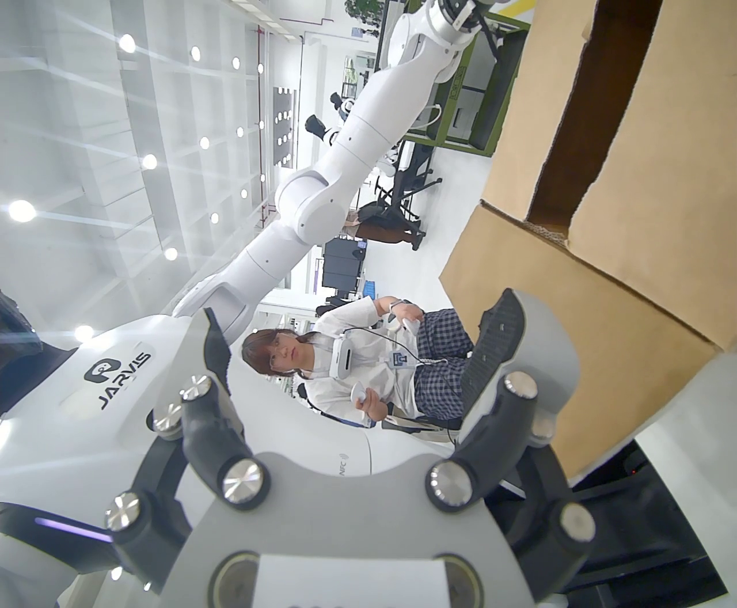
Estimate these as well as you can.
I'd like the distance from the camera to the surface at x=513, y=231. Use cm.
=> I'd say 27.7 centimetres.
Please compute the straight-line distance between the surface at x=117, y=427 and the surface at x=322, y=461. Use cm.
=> Approximately 22.8 centimetres.
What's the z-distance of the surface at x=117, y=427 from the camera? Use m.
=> About 0.258 metres.
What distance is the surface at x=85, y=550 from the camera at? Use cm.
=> It's roughly 22.9 centimetres from the lens.
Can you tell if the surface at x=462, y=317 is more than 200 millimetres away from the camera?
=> yep
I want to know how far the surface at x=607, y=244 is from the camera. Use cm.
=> Depth: 16.6 centimetres.
